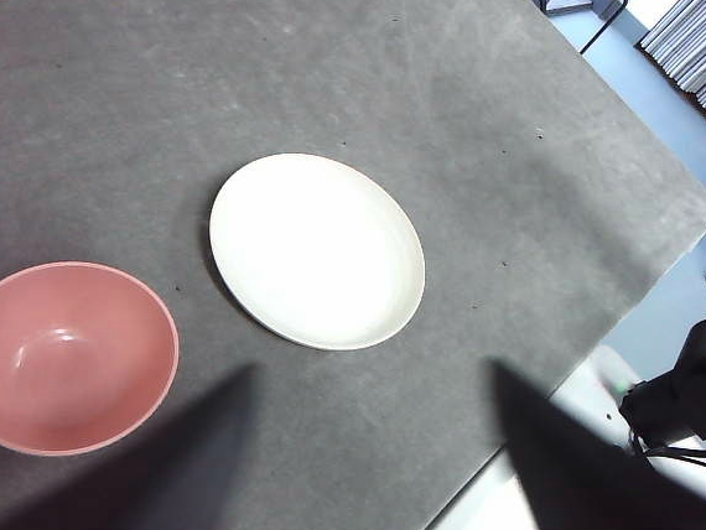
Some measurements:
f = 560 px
With the white plate at (317, 249) as the reference, the red bowl at (74, 339) lies to the left in the picture.
For the white plate at (317, 249) versus the red bowl at (74, 339) in the camera frame, the vertical direction is up.
